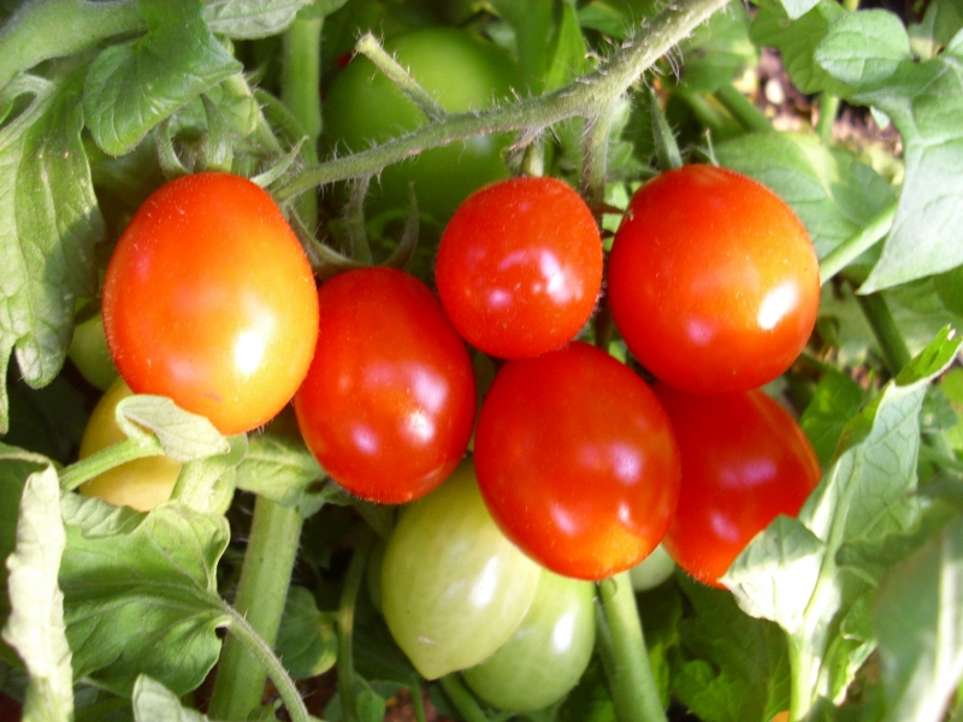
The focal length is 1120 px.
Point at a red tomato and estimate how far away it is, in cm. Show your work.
Pixel: (212, 301)
Edges: (185, 176), (238, 431)
Apparent size = sqrt((238 - 185)^2 + (431 - 176)^2) = 260 px
Physical size: about 3.9 cm
Depth = focal length * physical size / apparent size = 1120 * 3.9 / 260 = 16.8 cm
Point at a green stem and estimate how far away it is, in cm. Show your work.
Pixel: (108, 460)
Edges: (60, 480), (159, 442)
Apparent size = sqrt((159 - 60)^2 + (480 - 442)^2) = 106 px
Physical size: about 1.6 cm
Depth = focal length * physical size / apparent size = 1120 * 1.6 / 106 = 16.9 cm
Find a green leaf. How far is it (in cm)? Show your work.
Pixel: (145, 596)
Edges: (130, 690), (142, 516)
Apparent size = sqrt((142 - 130)^2 + (690 - 516)^2) = 174 px
Physical size: about 2.8 cm
Depth = focal length * physical size / apparent size = 1120 * 2.8 / 174 = 18.0 cm
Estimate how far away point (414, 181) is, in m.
0.231
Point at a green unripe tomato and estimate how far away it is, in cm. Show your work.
Pixel: (454, 580)
Edges: (449, 672), (464, 462)
Apparent size = sqrt((464 - 449)^2 + (672 - 462)^2) = 211 px
Physical size: about 4.0 cm
Depth = focal length * physical size / apparent size = 1120 * 4.0 / 211 = 21.2 cm
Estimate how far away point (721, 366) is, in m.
0.183
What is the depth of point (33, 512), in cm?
15.6
